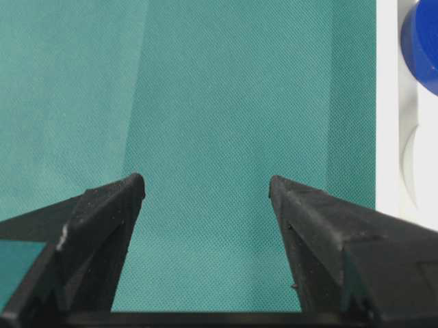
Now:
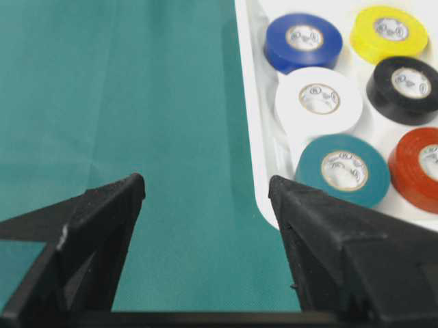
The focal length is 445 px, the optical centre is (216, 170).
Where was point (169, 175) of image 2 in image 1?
[231, 265]
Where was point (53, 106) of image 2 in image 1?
[57, 117]
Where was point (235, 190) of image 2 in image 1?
hidden
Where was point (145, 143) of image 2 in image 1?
[198, 201]
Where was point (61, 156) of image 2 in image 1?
hidden
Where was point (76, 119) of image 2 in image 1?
[93, 146]
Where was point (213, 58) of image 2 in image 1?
[317, 42]
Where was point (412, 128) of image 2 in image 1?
out of view
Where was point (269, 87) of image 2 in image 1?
[402, 112]
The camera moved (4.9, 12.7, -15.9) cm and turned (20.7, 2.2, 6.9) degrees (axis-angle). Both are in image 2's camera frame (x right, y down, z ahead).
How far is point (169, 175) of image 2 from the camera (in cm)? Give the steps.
Same point in image 1: (231, 265)
Lens distortion: small
Corrected for the turn = (231, 265) rotated by (-20.7, -2.2, -6.9) degrees = (239, 454)
Parallax in y = 454 - 175 = 279 px
Pixels from centre = 454 - 170 = 284 px
Depth = (focal length × move down - pixels from centre × move ahead) / parallax = (445 × 12.7 - 284 × (-15.9)) / 279 = (5651.5 - (-4515.6)) / 279 = 10167.1 / 279 = 36.4 cm
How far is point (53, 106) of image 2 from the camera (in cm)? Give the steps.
Same point in image 1: (57, 117)
Lens distortion: small
Corrected for the turn = (57, 117) rotated by (-20.7, -2.2, -6.9) degrees = (37, 302)
Parallax in y = 302 - 106 = 196 px
Pixels from centre = 302 - 170 = 132 px
Depth = (focal length × move down - pixels from centre × move ahead) / parallax = (445 × 12.7 - 132 × (-15.9)) / 196 = (5651.5 - (-2098.8)) / 196 = 7750.3 / 196 = 39.5 cm
